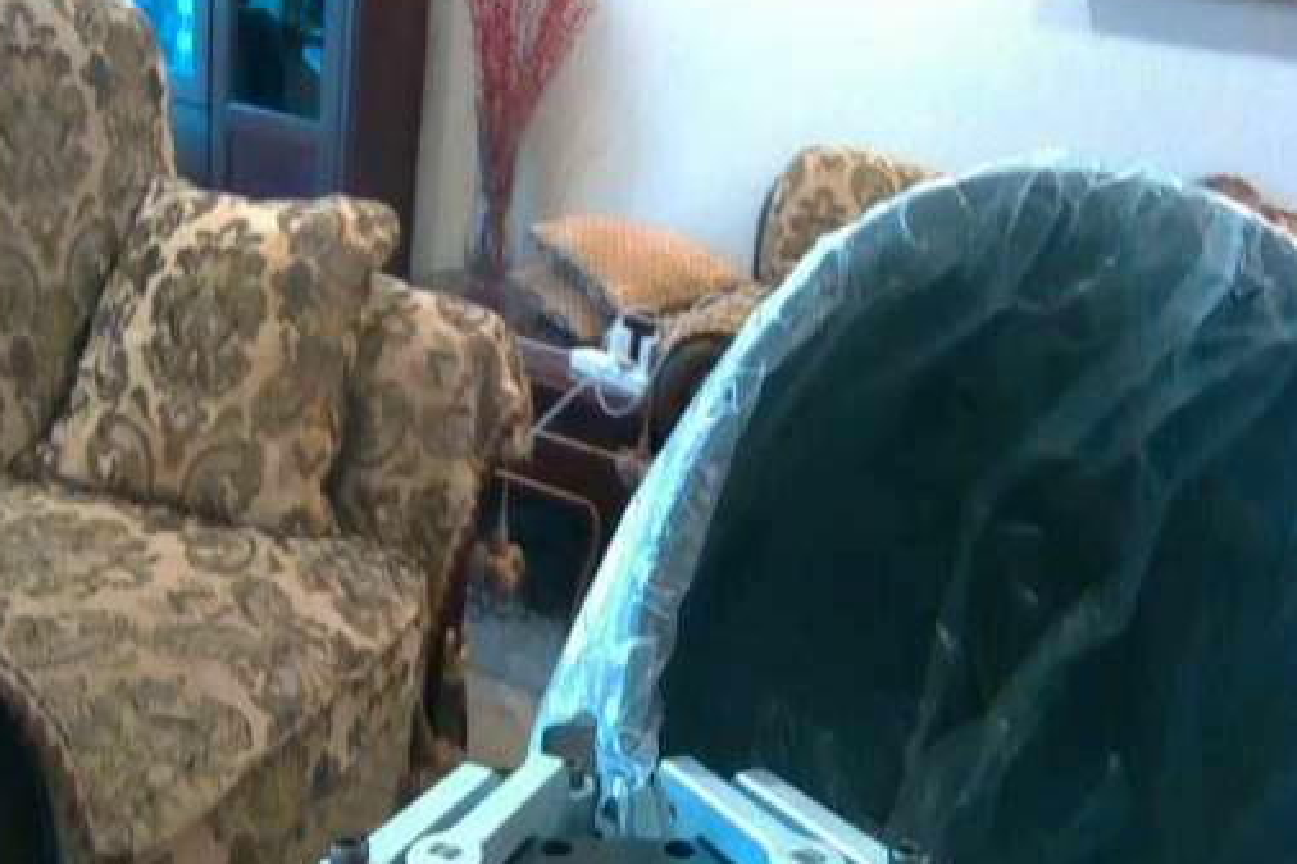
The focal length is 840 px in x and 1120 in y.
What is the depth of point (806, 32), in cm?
223.5
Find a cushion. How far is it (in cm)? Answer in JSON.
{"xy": [224, 332], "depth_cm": 111.6}
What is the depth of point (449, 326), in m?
1.215
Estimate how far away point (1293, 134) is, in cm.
193.4
